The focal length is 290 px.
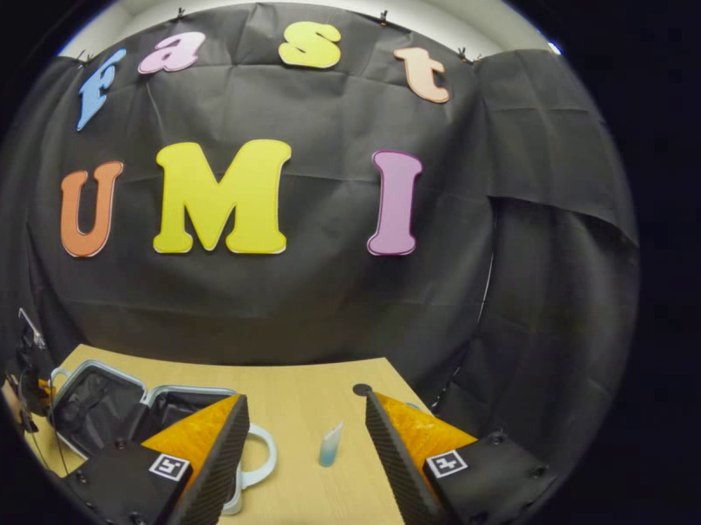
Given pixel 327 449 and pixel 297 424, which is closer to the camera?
pixel 327 449

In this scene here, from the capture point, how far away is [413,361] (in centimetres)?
91.7

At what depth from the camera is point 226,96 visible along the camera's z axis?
24.29 inches

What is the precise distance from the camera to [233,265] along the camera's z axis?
0.695 m

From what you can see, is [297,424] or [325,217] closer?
[297,424]

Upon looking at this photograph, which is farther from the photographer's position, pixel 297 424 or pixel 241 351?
pixel 241 351

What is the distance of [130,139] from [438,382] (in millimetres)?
1422

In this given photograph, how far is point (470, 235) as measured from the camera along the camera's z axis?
906 mm

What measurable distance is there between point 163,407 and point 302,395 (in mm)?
358

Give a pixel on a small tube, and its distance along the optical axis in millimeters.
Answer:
(329, 446), 385 millimeters

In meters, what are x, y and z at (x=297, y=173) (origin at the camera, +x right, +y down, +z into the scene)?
(-0.129, -0.267, 0.702)

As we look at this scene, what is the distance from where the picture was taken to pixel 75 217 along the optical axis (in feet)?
1.811

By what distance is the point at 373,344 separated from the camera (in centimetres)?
85.7

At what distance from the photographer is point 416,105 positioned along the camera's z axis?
2.463ft

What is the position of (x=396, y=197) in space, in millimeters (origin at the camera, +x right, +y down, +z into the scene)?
(133, -209, 773)

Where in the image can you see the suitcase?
[99,405]

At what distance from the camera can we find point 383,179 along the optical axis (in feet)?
2.473

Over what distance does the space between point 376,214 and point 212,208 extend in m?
0.431

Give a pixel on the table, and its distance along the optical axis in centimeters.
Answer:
(307, 496), 32.9 centimeters

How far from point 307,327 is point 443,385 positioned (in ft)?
2.115
